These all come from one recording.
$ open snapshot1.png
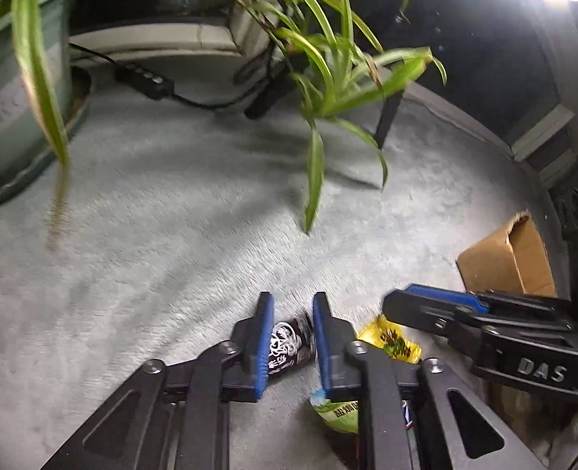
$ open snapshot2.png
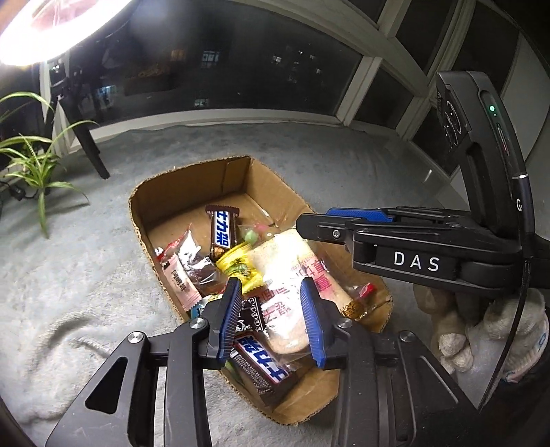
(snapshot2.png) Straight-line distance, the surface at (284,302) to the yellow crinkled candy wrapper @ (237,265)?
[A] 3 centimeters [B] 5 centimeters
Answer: [B]
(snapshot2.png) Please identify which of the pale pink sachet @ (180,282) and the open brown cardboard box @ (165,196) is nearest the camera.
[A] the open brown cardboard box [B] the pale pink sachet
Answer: [B]
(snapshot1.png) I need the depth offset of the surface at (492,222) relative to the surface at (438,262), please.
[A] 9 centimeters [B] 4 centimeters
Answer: [A]
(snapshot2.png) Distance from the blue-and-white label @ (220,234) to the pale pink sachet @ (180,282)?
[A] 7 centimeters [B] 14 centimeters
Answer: [A]
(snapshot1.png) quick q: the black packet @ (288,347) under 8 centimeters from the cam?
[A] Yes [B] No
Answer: [B]
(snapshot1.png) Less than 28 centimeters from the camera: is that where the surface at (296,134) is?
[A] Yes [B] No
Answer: [A]
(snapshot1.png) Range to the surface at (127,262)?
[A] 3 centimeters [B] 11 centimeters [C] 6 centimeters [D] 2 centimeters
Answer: [B]
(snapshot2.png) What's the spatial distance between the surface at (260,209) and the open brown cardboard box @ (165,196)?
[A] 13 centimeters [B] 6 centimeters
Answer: [A]
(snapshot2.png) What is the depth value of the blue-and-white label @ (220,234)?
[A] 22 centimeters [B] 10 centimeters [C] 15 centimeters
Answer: [A]
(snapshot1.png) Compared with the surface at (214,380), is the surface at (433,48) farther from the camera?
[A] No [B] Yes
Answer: [B]
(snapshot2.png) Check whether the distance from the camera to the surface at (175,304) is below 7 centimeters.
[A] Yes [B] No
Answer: [B]
